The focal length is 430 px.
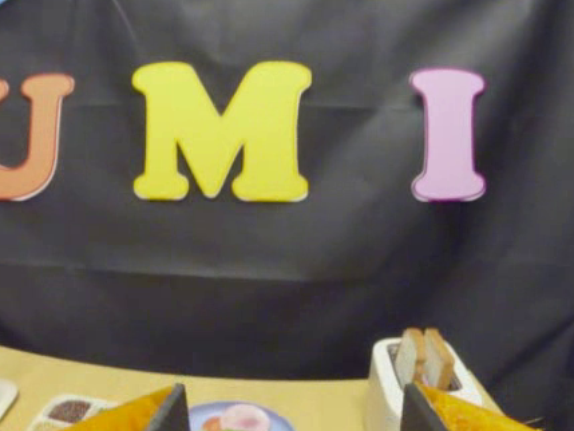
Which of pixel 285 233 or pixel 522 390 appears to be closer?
pixel 285 233

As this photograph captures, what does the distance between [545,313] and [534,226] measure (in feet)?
0.853

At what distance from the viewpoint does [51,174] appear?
2.573 feet

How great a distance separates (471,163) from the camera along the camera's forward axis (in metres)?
0.824

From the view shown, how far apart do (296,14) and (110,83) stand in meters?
0.394

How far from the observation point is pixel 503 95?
2.594 ft

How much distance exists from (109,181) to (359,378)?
0.718 metres

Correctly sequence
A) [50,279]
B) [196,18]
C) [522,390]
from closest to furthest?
[196,18] → [50,279] → [522,390]

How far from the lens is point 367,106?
0.797 meters

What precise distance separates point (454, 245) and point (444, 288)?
11.4 centimetres

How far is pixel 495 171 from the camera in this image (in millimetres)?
837

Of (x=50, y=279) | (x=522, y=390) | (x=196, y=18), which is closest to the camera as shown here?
(x=196, y=18)

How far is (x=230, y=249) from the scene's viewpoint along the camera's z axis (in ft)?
2.729

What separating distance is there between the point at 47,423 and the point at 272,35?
0.882m

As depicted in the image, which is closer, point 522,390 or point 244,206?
point 244,206

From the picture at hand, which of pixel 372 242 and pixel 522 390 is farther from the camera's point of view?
pixel 522 390

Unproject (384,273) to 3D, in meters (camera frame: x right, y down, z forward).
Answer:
(0.198, 0.137, 0.859)

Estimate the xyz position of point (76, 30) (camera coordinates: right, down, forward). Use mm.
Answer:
(-438, -428, 730)

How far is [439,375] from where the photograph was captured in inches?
20.58

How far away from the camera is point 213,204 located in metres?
0.814

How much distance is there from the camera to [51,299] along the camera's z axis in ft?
2.731

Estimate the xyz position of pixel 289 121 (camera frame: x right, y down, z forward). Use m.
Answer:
(0.004, -0.203, 0.794)

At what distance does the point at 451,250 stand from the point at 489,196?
15.8 cm
